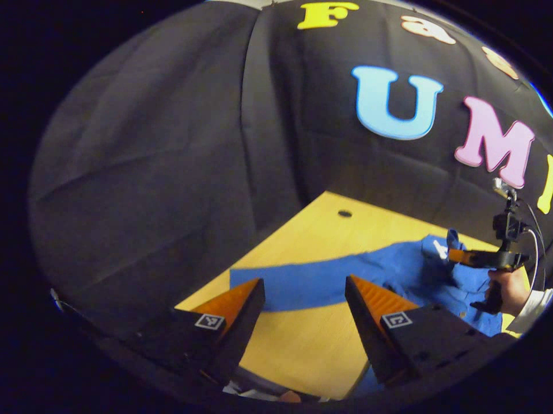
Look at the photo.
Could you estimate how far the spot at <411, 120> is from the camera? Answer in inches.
17.1 in
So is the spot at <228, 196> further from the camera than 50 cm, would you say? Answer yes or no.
Yes
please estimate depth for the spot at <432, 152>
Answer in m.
0.446 m
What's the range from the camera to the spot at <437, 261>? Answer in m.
0.372 m
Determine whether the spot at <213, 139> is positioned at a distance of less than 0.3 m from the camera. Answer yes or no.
No
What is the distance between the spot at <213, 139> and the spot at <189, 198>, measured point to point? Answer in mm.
276 mm
